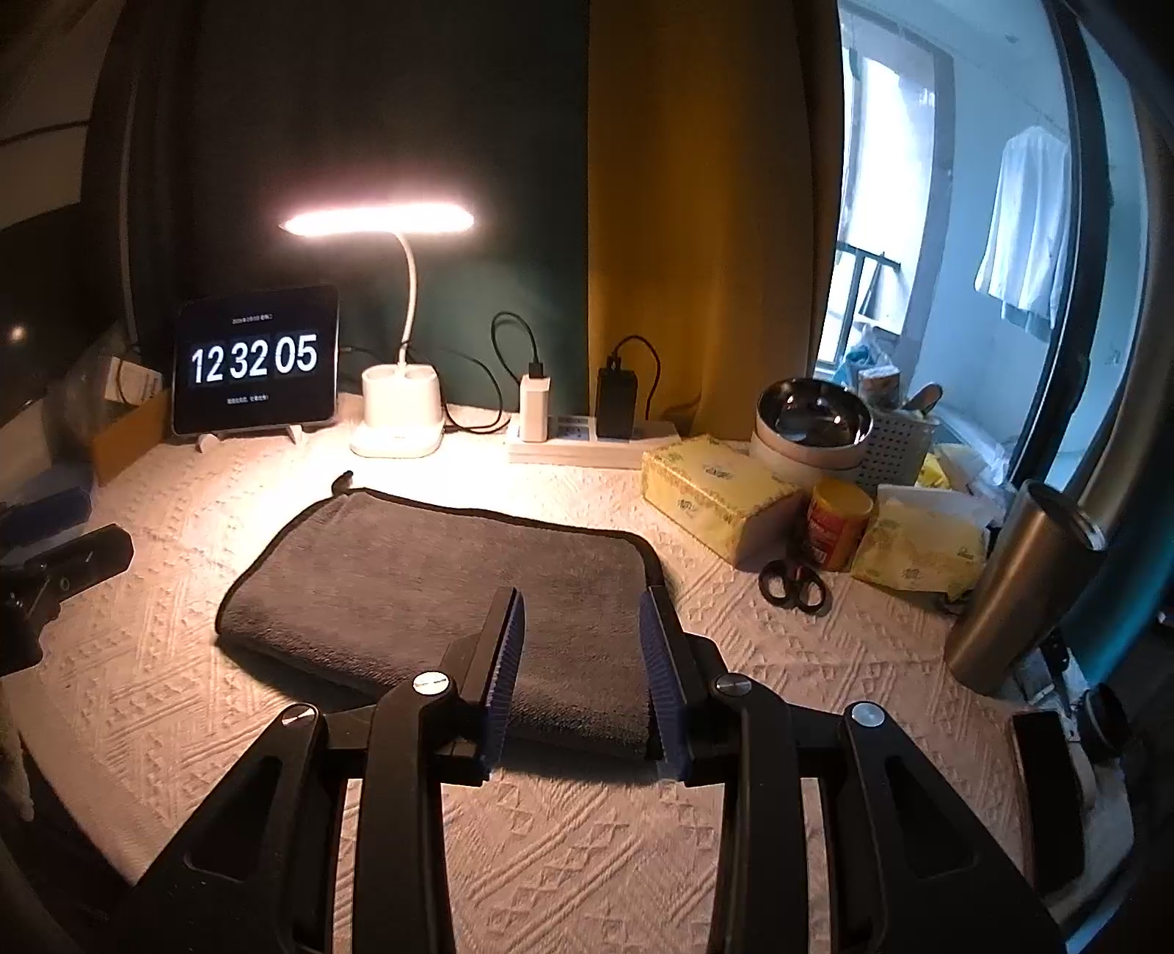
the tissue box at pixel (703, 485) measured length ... 140 mm
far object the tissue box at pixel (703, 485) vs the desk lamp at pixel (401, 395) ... the desk lamp
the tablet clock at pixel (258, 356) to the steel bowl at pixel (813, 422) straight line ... 639 mm
